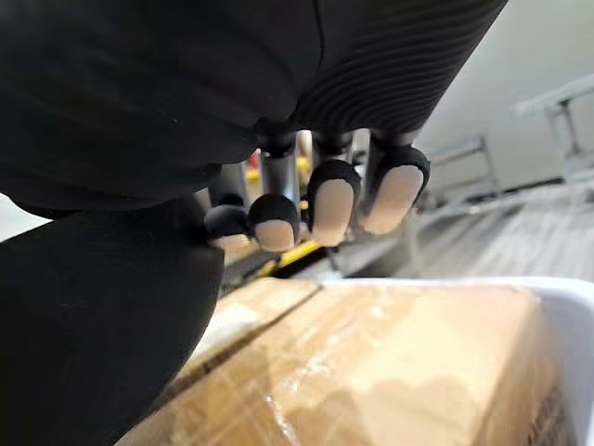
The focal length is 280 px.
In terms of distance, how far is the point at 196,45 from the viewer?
0.145ft

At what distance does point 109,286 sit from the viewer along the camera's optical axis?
8.3 cm

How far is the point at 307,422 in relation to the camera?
0.384ft

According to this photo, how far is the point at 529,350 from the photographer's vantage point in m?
0.123

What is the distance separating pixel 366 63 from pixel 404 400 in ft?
0.384

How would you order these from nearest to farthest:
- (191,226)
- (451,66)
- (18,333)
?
(451,66), (18,333), (191,226)

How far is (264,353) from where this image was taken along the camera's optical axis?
18.2 cm

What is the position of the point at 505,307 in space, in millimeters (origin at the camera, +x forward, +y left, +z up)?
(144, -109, -37)

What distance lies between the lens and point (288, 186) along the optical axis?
114mm

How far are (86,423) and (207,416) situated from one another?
0.233 ft

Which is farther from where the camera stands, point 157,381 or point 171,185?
point 157,381

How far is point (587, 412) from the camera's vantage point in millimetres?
110

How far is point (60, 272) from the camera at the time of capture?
0.286 ft

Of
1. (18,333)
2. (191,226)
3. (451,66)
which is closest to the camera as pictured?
(451,66)

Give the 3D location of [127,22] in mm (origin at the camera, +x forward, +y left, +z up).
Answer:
(40, 23, 30)

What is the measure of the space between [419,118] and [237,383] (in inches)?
6.19

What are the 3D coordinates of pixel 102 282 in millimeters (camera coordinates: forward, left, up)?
(82, 55, -14)

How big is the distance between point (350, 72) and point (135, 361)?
100 millimetres

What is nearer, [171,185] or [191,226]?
[171,185]

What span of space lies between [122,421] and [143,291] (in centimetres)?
4.0

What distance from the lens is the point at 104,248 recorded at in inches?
3.50

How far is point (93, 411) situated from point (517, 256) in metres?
1.614

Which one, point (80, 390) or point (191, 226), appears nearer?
point (80, 390)
